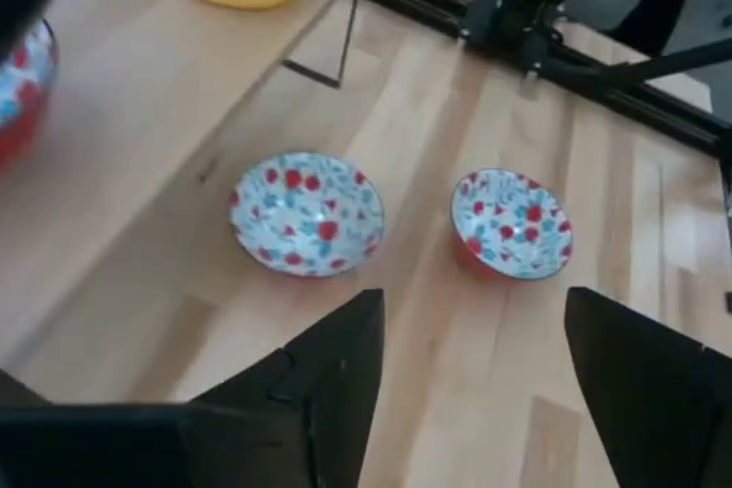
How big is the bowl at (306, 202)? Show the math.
Physical size ≈ 11.9 cm
Opposite edges: (231, 214), (383, 214)
Apparent size = 383 − 231 = 152 px
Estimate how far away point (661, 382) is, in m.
0.071
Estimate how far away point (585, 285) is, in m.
0.490
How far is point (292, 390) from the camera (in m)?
0.061
